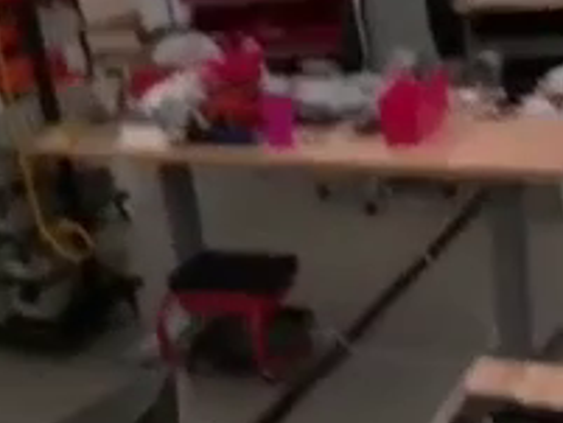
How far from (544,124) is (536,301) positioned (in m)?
0.94

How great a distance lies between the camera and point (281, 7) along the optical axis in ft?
15.90

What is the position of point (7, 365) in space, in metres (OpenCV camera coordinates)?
(-0.938, 0.531, 3.125)

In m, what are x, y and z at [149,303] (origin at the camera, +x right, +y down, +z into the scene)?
(-0.485, 0.346, 3.385)

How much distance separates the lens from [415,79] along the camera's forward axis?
7.315 feet

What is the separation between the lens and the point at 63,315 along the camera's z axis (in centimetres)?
308.4

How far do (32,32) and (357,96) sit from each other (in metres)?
1.07

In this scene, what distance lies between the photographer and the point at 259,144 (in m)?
2.42

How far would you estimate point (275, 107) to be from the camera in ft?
7.69

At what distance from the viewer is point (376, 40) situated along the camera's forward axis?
3673 millimetres

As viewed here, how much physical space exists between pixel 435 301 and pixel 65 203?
4.224ft

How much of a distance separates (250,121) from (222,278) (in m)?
0.51

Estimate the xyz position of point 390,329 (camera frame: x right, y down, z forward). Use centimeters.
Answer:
(36.3, 38.9, 296.6)

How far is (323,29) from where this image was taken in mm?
4698

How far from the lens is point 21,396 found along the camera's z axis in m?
2.89

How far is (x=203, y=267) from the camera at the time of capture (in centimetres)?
279.2

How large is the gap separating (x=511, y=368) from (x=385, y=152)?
1.21m

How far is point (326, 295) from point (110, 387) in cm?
85.2

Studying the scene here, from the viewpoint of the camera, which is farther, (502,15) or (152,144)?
(502,15)
